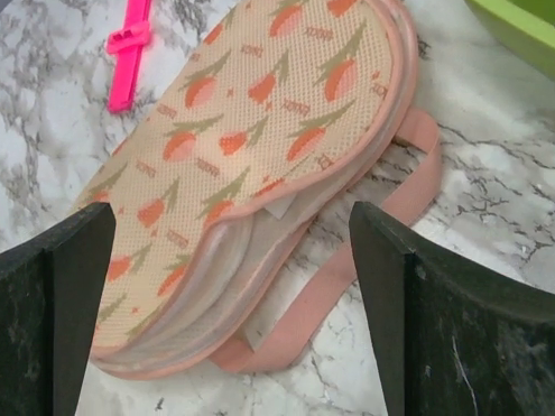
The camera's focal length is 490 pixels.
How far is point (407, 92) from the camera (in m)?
0.282
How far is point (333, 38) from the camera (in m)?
0.317
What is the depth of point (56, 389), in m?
0.104
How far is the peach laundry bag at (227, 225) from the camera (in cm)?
30.6
